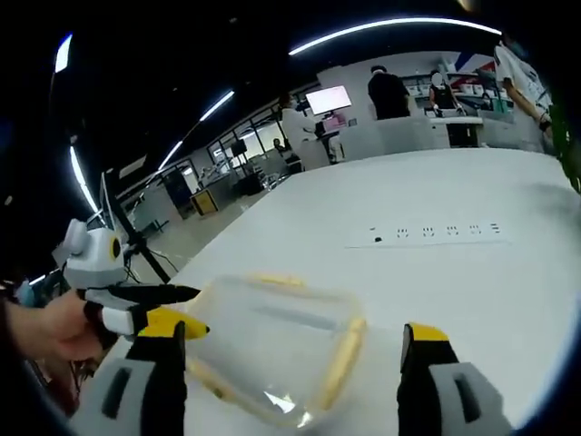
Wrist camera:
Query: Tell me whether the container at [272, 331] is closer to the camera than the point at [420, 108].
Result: yes
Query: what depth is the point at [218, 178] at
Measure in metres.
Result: 4.844 metres
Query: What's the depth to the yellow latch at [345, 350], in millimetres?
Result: 157 millimetres
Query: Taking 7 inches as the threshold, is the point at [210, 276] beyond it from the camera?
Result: yes
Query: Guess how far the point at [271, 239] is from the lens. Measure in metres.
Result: 0.429 metres
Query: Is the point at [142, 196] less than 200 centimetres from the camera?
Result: no
